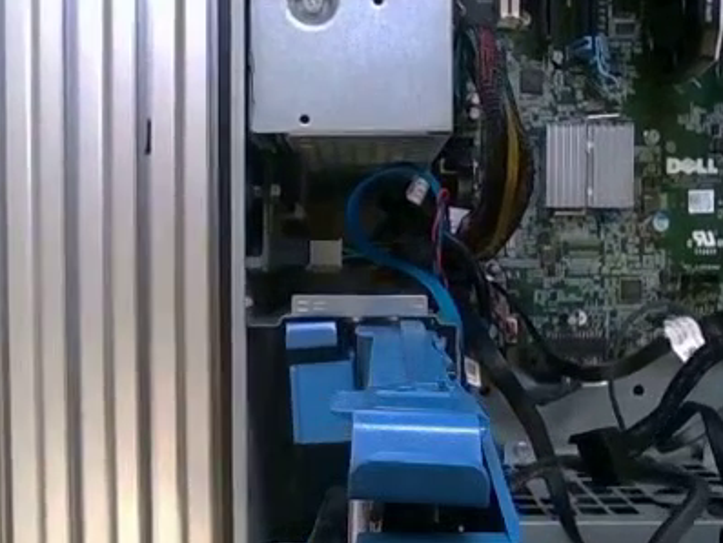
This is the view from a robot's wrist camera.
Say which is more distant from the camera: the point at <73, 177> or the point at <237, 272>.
The point at <73, 177>.
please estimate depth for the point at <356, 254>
296 millimeters.
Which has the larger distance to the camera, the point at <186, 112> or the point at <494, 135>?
The point at <186, 112>.
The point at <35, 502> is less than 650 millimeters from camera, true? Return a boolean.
True
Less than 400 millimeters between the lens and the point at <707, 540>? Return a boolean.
True
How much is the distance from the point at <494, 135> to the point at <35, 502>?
309 millimeters.
